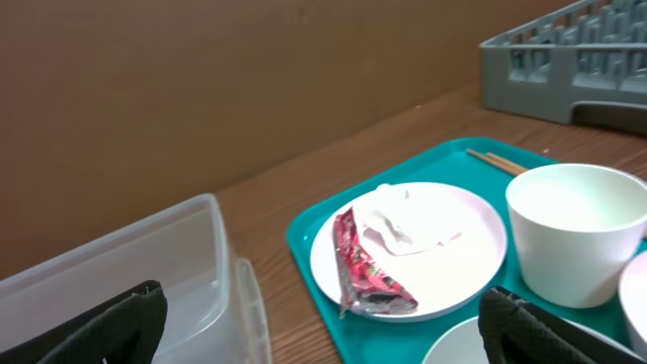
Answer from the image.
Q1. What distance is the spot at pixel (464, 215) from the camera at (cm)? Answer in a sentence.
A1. The distance between the lens and the spot at pixel (464, 215) is 33.9 cm.

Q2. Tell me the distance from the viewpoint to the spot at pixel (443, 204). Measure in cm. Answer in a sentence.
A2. Seen from the camera, the spot at pixel (443, 204) lies at a depth of 36.3 cm.

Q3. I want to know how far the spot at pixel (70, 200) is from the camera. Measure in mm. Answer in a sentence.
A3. Along the camera's viewing axis, the spot at pixel (70, 200) is 536 mm out.

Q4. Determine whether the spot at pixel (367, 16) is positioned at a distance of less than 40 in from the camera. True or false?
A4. true

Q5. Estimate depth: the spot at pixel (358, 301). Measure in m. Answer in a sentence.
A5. From where the picture was taken, the spot at pixel (358, 301) is about 0.262 m away.

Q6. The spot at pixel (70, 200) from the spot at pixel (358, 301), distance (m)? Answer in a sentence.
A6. In the real scene, the spot at pixel (70, 200) and the spot at pixel (358, 301) are separated by 0.527 m, point to point.

